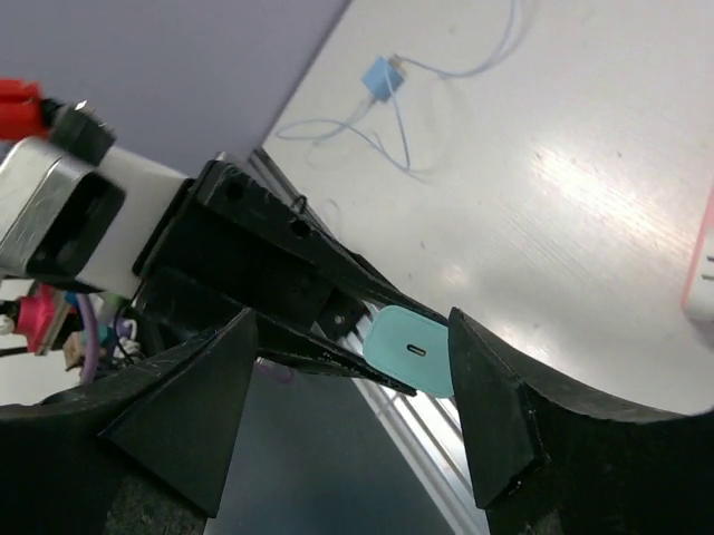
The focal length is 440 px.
**Question:** Side offset from my fingertips to the pink power strip in cm? No need to be exact.
**Answer:** right by 23 centimetres

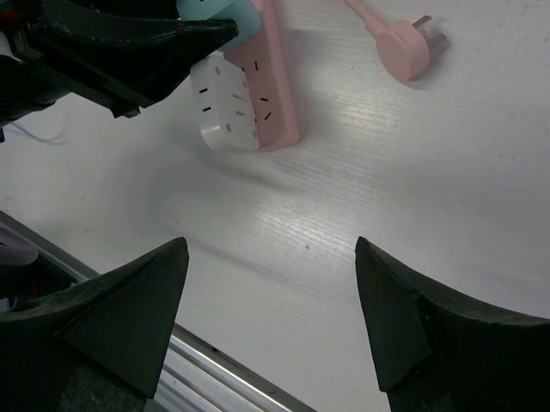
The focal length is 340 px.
**Question:** Side offset from my fingertips to the white adapter at x=220, y=85 in cm? No need to be exact.
**Answer:** left by 4 centimetres

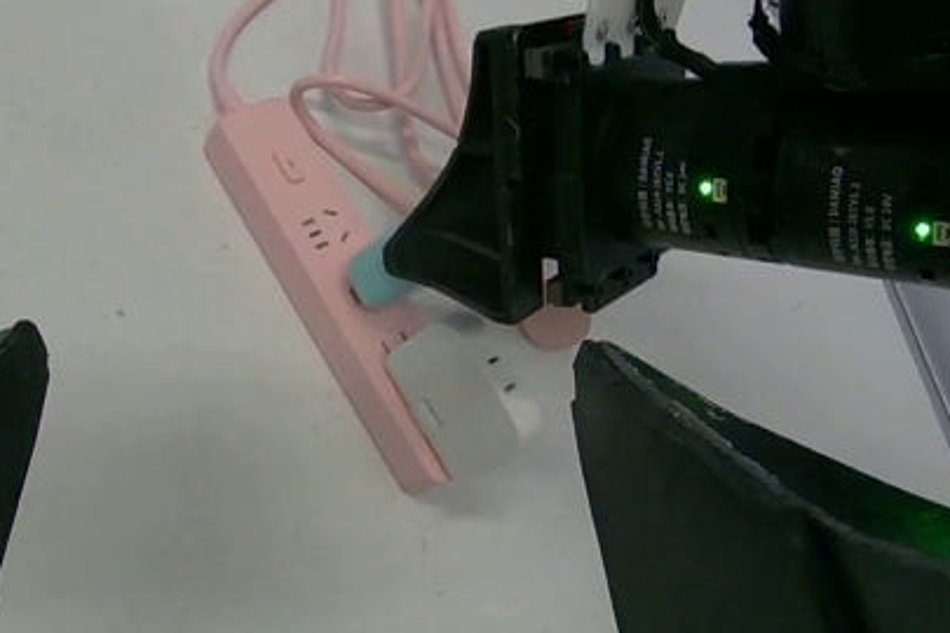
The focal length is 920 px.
**Question:** Side offset from my fingertips to the pink power strip in cm? No need to be exact.
**Answer:** left by 3 centimetres

